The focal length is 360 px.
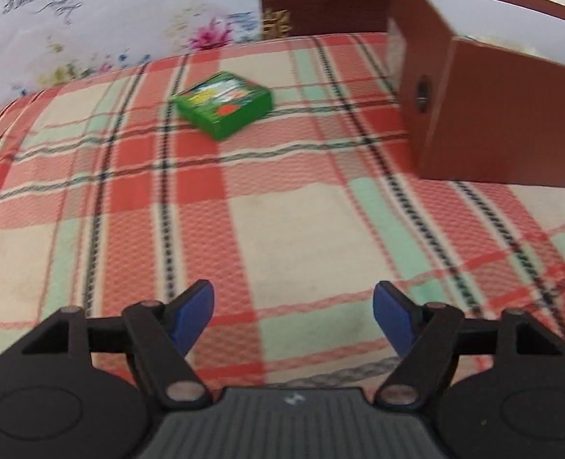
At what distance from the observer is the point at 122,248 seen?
7.73 inches

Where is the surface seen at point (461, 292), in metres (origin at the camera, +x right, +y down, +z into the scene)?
(0.093, 0.034, 0.171)

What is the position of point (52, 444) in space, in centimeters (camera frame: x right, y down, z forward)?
(-3.8, 3.6, 4.3)

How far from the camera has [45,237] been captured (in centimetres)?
20.3

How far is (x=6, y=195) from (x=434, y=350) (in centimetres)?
30.9

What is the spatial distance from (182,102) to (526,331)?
270 millimetres

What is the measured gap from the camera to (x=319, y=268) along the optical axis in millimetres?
186

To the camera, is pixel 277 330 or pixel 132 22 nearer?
pixel 277 330

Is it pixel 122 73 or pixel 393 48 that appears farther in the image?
pixel 122 73

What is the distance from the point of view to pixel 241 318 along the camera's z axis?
0.552 feet

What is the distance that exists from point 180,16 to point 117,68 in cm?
10.4

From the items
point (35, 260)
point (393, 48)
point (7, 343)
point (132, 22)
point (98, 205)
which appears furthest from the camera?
point (132, 22)

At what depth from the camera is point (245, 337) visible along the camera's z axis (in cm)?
16.2

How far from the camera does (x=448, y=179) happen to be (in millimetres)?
229

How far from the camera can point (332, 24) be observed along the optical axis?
15.65 inches

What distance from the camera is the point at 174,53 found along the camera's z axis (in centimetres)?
39.0

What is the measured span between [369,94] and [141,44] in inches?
10.93

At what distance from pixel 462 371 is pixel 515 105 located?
0.487 feet

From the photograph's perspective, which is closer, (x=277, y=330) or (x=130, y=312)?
(x=130, y=312)

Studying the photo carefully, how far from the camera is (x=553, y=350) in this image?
2.69 inches

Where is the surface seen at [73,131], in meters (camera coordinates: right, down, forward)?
(-0.191, -0.085, 0.281)

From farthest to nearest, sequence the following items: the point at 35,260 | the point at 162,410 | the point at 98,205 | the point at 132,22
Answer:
the point at 132,22, the point at 98,205, the point at 35,260, the point at 162,410
